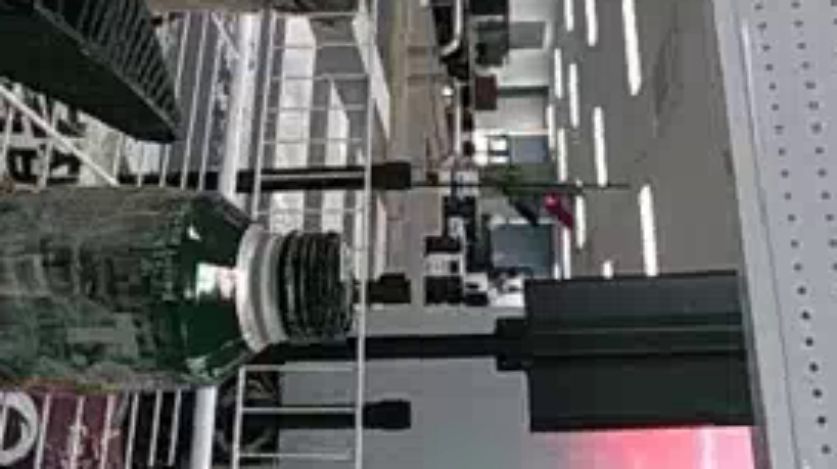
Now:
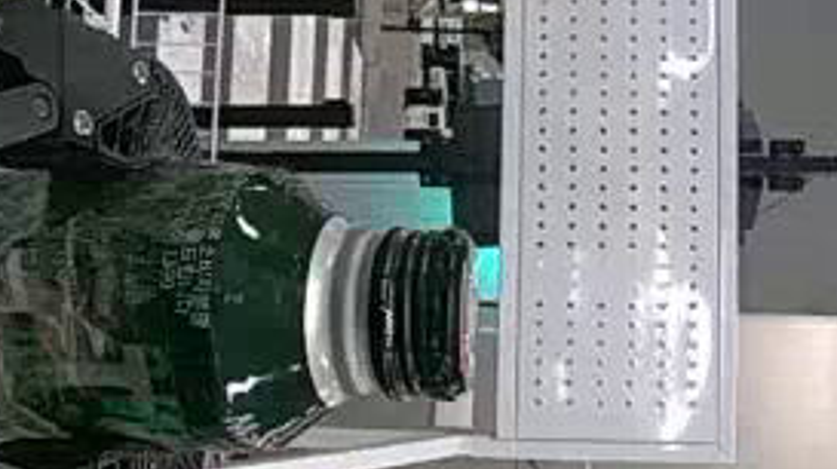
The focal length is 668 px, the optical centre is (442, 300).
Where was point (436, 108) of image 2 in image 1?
[456, 255]
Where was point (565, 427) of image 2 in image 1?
out of view
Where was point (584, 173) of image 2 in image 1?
out of view
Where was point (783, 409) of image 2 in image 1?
out of view
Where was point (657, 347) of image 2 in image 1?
out of view
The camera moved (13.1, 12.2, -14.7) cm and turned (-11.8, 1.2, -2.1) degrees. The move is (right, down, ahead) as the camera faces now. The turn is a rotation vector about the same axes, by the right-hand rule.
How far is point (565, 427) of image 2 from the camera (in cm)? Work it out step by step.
In image 1: out of view, so can't triangulate
Depth by eye ≈ 51.8 cm
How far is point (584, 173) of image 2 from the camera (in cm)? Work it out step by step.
In image 1: out of view, so can't triangulate
Depth by eye ≈ 54.2 cm
